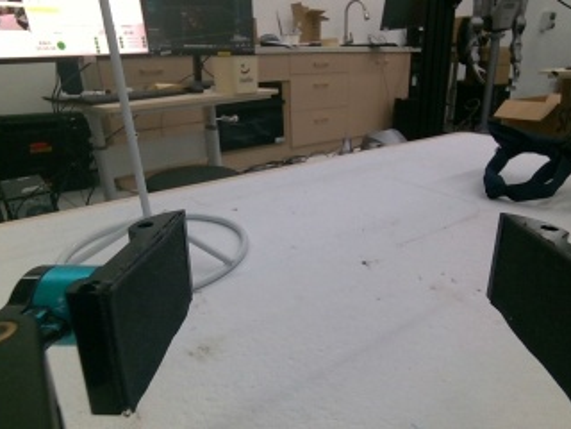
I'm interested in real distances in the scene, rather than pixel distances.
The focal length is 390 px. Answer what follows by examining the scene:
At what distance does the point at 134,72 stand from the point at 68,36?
90.9 cm

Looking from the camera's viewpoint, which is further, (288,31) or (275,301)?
(288,31)

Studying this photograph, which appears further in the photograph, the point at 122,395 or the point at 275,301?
the point at 275,301

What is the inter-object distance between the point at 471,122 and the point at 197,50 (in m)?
2.757

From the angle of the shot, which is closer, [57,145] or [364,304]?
[364,304]

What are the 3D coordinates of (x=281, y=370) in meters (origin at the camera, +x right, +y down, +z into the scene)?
(-0.002, 0.073, 0.182)

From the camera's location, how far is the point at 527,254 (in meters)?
0.084

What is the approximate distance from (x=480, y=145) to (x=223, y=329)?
21.33 inches

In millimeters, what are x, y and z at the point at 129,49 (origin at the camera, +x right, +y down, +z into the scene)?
(-653, -693, 1644)

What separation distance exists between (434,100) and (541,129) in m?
0.968

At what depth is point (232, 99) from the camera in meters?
1.613

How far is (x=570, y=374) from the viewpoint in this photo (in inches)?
2.74

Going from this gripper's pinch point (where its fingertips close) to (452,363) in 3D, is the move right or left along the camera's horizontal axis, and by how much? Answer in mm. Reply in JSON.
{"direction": "right", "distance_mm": 65}

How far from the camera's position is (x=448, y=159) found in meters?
0.520

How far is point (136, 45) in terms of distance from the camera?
1662 millimetres

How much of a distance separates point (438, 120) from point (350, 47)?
6.303ft

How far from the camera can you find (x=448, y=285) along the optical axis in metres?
0.240

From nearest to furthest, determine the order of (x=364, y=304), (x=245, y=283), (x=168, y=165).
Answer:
(x=364, y=304) < (x=245, y=283) < (x=168, y=165)

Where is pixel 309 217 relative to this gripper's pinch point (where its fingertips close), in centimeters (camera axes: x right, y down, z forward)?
(0.8, -0.5, 24.0)

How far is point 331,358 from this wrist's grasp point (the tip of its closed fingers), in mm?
98

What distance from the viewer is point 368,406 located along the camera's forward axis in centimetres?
16.0

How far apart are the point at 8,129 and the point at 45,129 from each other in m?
0.185

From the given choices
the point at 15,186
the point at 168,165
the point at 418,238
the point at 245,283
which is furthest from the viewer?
the point at 168,165

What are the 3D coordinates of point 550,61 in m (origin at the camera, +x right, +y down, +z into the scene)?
(2.906, -1.674, 4.087)

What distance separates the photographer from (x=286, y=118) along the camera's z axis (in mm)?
3046

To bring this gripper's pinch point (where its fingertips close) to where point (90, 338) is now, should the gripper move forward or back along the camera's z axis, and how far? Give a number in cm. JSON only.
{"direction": "back", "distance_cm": 4.8}

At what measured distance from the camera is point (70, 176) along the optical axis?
2535 mm
